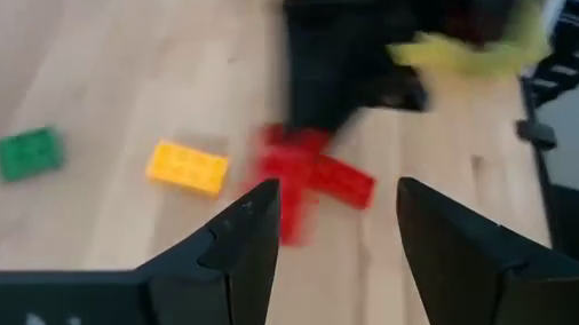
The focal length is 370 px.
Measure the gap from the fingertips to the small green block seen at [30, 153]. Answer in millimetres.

The small green block seen at [30, 153] is 302 millimetres away.

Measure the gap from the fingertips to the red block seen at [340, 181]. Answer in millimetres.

The red block seen at [340, 181] is 252 millimetres away.

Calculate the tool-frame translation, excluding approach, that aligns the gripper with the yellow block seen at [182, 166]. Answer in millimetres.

Aligning the claw with the yellow block seen at [182, 166] in gripper coordinates takes 118 millimetres left and 82 millimetres down.

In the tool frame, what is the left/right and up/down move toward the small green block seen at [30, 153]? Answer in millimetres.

To center the small green block seen at [30, 153] on the tool axis, the gripper moves 235 millimetres left and 62 millimetres down.

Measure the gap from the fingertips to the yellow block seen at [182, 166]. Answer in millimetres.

The yellow block seen at [182, 166] is 247 millimetres away.

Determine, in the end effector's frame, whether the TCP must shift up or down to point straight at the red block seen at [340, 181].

To aim directly at the red block seen at [340, 181], the end effector must shift, in its own frame, down.

